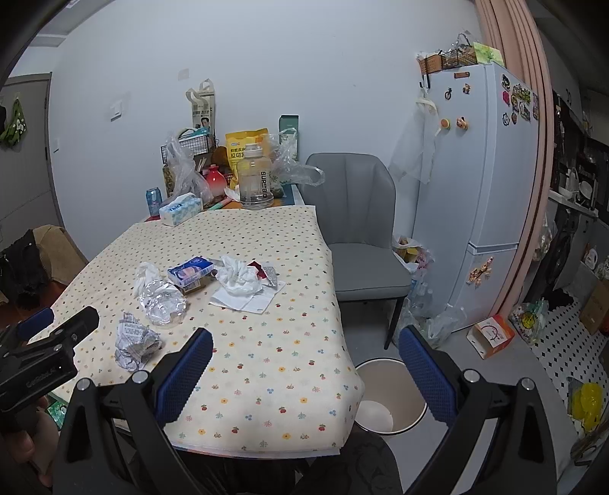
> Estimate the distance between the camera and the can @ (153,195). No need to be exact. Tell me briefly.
About 76 centimeters.
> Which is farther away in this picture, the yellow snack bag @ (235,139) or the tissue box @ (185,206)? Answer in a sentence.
I think the yellow snack bag.
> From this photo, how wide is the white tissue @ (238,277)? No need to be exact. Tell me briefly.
Probably around 6 centimeters.
